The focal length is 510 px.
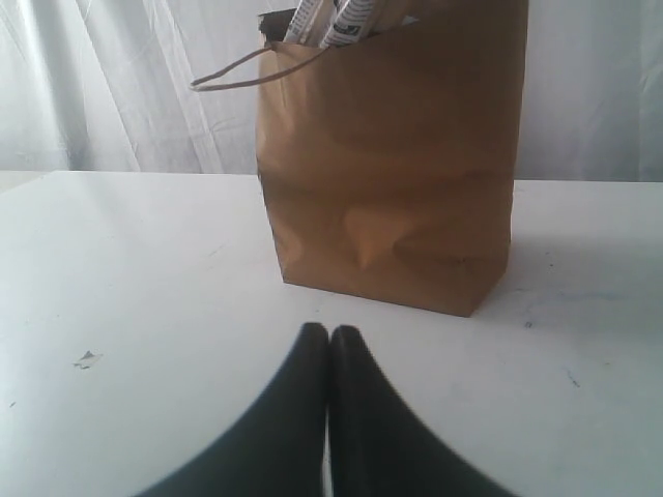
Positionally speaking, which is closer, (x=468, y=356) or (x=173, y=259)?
(x=468, y=356)

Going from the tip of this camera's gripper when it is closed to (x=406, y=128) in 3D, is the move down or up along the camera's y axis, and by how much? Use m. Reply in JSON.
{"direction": "up", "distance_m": 0.113}

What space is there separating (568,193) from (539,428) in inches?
15.54

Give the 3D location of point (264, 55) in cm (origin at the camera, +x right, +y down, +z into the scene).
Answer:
(-5.8, -15.2, 45.3)

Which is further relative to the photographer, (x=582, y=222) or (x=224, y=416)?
(x=582, y=222)

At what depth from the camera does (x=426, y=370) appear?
1.360 feet

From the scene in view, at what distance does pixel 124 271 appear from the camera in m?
0.69

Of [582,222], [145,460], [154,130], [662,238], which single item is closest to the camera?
[145,460]

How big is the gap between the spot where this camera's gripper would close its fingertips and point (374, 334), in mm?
355

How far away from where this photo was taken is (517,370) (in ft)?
1.30

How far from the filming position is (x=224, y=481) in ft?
0.20

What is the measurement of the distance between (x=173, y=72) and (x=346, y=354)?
1.12m

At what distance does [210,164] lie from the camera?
1172 mm

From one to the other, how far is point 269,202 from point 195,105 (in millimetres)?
668

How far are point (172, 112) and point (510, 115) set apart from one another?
93.6cm

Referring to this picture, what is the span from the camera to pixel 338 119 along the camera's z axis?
44.1 cm

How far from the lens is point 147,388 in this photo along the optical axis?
45.8 cm

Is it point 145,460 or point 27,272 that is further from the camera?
point 27,272

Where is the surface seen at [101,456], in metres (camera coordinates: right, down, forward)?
(-0.177, 0.176, 0.397)

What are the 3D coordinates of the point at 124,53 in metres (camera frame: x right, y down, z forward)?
(-0.459, -0.390, 1.151)

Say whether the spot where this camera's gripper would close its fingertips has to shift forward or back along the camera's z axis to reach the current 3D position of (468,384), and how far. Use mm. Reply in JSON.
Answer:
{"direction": "forward", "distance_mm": 272}

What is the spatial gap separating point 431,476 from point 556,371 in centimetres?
36.9

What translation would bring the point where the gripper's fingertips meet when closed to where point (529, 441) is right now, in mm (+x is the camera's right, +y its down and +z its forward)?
(131, 108, 218)

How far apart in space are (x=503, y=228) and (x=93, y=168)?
50.02 inches

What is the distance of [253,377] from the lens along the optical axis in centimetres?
44.5

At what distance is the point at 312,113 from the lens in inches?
17.76

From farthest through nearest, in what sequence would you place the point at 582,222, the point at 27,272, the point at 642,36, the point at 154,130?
the point at 154,130
the point at 27,272
the point at 642,36
the point at 582,222
